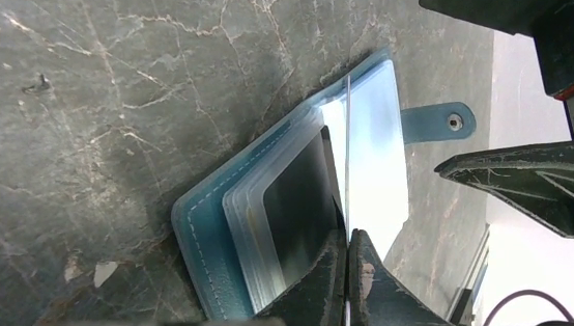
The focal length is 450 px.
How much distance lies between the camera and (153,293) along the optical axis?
0.118m

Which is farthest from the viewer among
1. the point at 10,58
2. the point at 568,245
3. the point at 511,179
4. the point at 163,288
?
the point at 568,245

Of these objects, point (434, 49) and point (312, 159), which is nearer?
point (312, 159)

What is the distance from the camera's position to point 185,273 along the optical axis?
0.415ft

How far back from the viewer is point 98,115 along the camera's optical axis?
0.103 meters

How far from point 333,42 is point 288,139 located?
6.2 centimetres

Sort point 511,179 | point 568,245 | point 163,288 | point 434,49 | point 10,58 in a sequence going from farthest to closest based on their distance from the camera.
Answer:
point 568,245
point 434,49
point 511,179
point 163,288
point 10,58

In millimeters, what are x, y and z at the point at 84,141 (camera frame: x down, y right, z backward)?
(-4, -42, -101)

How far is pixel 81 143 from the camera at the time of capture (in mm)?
100

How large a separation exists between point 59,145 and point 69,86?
0.040 feet

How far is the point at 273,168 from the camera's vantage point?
139mm

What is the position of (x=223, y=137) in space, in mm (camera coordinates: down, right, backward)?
(-7, -18, -137)

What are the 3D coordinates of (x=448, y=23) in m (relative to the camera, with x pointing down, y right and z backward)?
(-0.117, 0.135, -0.365)

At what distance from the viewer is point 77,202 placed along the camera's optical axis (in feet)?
0.328

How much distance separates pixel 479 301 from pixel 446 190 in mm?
309

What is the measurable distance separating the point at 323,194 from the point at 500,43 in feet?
1.910

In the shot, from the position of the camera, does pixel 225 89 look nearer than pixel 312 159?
Yes

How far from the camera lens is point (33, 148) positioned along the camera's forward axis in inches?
3.63

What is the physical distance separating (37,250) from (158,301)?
1.37 inches

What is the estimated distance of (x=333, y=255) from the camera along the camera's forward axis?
0.116m

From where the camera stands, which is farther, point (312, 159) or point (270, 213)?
point (312, 159)

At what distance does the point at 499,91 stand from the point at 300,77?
57.5cm

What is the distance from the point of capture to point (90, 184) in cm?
10.2
